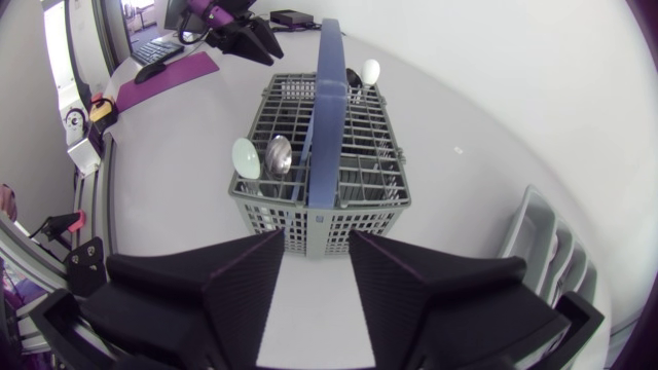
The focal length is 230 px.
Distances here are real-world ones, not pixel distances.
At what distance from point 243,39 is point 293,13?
850 millimetres

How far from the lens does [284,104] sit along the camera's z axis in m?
0.273

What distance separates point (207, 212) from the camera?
294 mm

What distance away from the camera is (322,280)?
0.248 meters

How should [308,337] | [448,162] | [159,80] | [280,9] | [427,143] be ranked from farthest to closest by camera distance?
1. [280,9]
2. [159,80]
3. [427,143]
4. [448,162]
5. [308,337]

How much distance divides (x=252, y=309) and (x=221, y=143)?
0.353 meters

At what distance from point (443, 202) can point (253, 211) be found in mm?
283

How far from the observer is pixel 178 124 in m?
0.418

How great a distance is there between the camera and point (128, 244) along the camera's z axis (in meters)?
0.243

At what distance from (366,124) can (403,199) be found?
3.81 inches

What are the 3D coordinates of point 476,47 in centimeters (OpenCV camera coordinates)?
(44.6, -35.7, 48.2)

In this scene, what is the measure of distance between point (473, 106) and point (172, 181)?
760mm

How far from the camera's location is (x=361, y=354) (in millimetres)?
191

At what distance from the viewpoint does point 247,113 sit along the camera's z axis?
447 mm

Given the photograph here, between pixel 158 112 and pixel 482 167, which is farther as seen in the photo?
pixel 158 112

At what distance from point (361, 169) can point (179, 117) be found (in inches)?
16.90

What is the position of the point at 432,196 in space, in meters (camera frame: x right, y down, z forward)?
(0.177, 0.037, 0.336)

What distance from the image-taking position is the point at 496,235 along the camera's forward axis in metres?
0.288

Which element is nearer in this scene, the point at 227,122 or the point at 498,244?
the point at 498,244

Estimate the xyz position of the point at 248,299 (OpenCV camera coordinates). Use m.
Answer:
(-0.029, 0.051, 0.081)

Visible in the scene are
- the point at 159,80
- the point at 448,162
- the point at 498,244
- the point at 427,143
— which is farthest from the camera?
the point at 159,80

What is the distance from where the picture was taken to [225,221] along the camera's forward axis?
0.945ft
